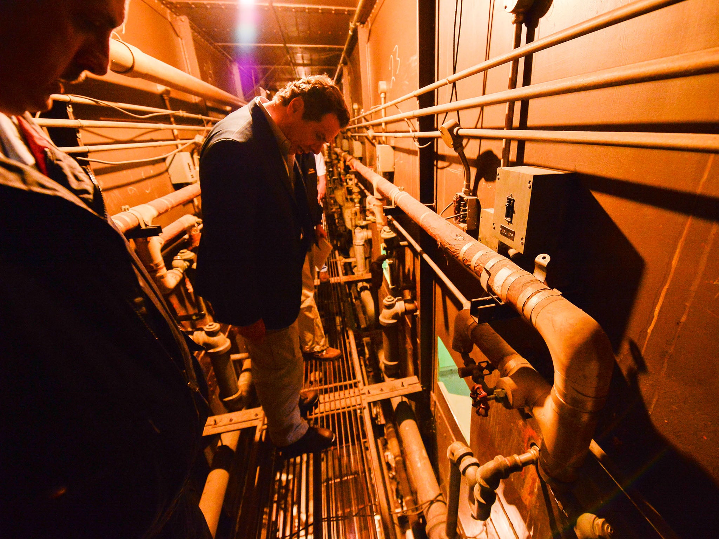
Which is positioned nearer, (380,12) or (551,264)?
(551,264)

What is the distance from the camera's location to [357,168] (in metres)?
4.89

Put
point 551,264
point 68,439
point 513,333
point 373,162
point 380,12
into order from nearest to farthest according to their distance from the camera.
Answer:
1. point 68,439
2. point 551,264
3. point 513,333
4. point 380,12
5. point 373,162

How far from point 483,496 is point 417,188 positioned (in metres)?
2.12

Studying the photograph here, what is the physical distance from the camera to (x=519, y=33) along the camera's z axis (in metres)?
1.10

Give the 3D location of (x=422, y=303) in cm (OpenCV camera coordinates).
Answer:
(63, 34, 285)

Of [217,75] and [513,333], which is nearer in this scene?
[513,333]

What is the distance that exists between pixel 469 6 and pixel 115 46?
2.24m

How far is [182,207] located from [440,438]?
4.50 m

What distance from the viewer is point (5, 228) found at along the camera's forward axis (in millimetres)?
558

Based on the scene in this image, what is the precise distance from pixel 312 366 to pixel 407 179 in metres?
2.44

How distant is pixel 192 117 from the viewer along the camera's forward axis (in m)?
4.32

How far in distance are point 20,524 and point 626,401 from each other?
156cm

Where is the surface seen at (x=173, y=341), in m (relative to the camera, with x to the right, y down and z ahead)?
(-0.61, 0.24, 0.93)

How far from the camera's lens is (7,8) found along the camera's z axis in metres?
0.51

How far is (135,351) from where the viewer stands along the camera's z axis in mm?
768

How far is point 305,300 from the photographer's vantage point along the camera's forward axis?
10.2 feet

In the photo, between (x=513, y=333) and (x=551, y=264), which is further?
(x=513, y=333)

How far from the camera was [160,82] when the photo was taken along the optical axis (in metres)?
2.74

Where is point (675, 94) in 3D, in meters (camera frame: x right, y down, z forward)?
(0.73, -0.40, 0.66)

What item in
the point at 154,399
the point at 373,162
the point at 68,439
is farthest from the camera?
the point at 373,162

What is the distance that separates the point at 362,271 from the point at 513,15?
180 inches

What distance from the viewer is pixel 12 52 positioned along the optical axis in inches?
21.7
